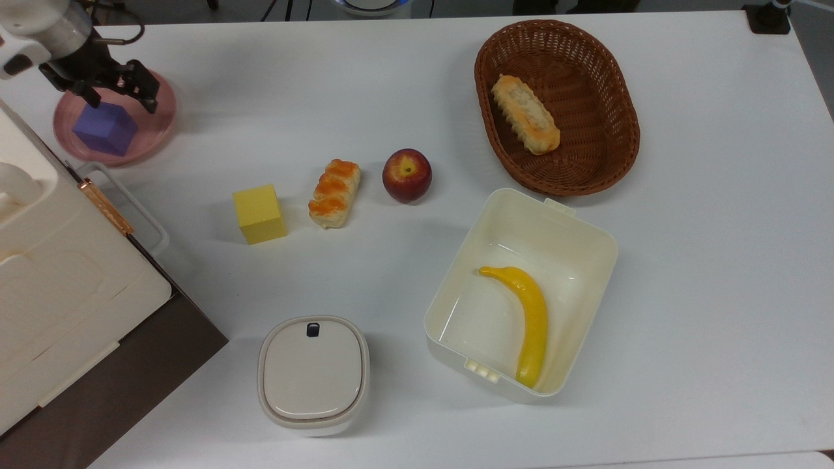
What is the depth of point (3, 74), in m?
0.694
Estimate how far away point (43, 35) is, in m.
0.677
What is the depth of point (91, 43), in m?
0.747
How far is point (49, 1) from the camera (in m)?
0.657
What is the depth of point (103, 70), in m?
0.784
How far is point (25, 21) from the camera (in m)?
0.656
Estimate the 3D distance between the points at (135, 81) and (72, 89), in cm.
12.0
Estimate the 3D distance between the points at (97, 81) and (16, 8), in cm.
16.2
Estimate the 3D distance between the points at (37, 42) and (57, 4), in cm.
5.3
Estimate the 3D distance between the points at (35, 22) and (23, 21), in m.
0.012
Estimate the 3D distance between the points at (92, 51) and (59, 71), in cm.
5.3
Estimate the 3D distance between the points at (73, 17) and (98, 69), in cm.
8.5
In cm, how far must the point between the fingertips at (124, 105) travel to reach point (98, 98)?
4.3
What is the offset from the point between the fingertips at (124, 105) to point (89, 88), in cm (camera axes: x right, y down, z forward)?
-4.2, -2.1, -2.1
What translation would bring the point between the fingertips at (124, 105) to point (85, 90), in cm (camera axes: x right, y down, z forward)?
-4.3, -1.4, -3.1
